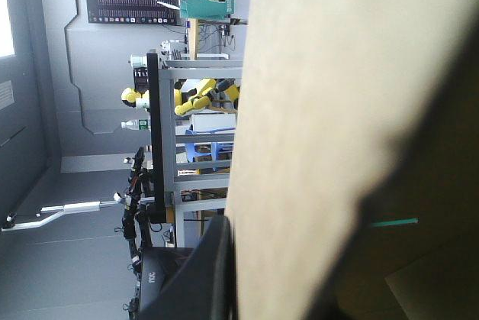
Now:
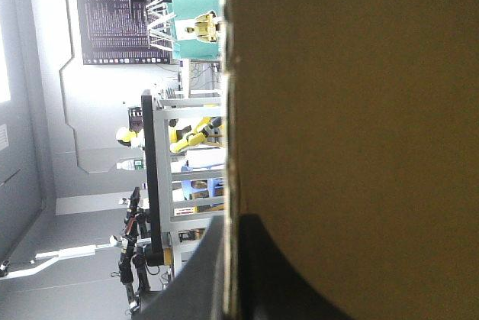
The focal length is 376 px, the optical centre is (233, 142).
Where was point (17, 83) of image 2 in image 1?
[21, 39]
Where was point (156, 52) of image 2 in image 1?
[163, 11]
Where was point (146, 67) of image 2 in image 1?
[153, 28]
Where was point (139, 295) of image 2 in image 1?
[141, 251]
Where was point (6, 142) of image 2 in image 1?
[11, 98]
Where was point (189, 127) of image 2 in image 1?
[194, 90]
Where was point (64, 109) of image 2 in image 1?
[69, 68]
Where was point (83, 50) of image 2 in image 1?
[88, 7]
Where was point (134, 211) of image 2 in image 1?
[138, 171]
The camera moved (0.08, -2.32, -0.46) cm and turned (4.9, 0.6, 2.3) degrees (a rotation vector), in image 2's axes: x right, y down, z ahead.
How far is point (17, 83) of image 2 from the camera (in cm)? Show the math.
In image 1: (21, 39)
Lens distortion: small
Corrected for the turn = (21, 39) rotated by (-4.9, -0.6, -2.3) degrees = (16, 81)
Shift in y = 81 − 83 = -2 px, too small to triangulate
Depth ≈ 534.2 cm
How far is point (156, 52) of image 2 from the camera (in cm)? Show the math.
In image 1: (163, 11)
Lens distortion: small
Corrected for the turn = (163, 11) rotated by (-4.9, -0.6, -2.3) degrees = (156, 49)
Shift in y = 49 − 52 = -3 px, too small to triangulate
Depth ≈ 599.4 cm
